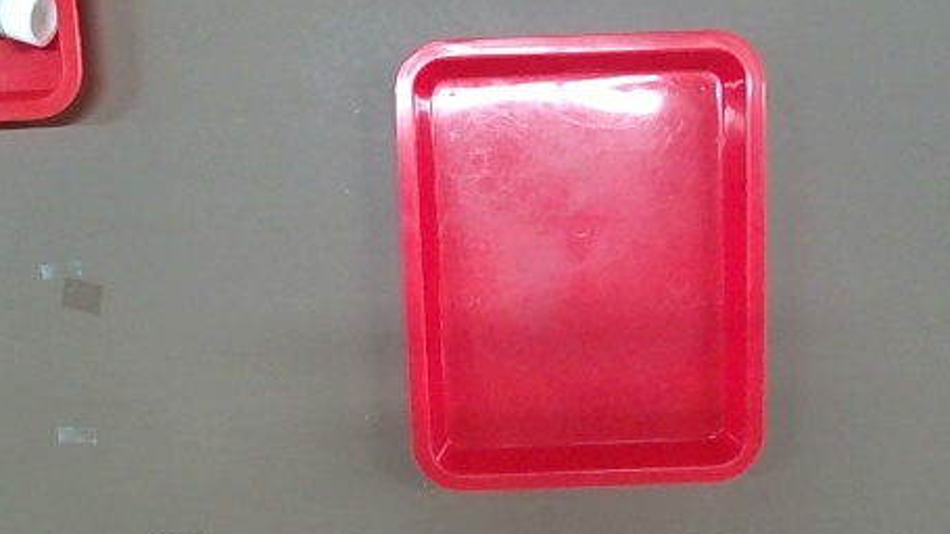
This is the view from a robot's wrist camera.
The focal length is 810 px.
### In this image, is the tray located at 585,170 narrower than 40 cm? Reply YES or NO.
YES

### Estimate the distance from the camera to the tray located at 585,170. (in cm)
60.9 cm

